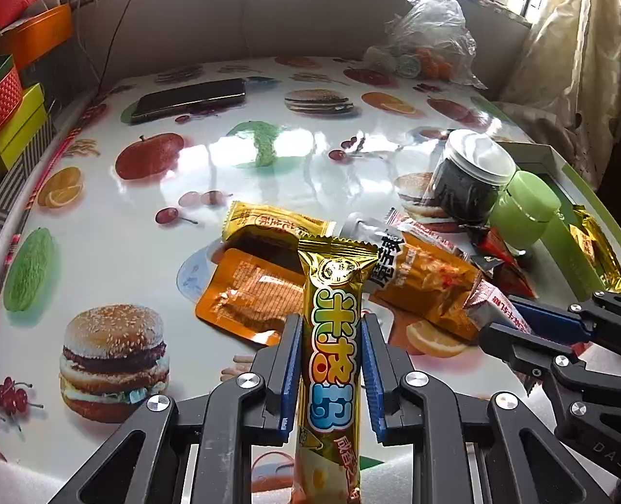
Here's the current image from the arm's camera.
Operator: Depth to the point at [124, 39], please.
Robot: Close to 37.2cm.
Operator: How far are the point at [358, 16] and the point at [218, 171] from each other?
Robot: They're about 49.0cm apart.
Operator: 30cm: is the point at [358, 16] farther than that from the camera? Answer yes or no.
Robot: Yes.
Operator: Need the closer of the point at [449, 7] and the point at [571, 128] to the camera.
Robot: The point at [449, 7] is nearer the lens.
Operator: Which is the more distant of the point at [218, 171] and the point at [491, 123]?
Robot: That would be the point at [491, 123].
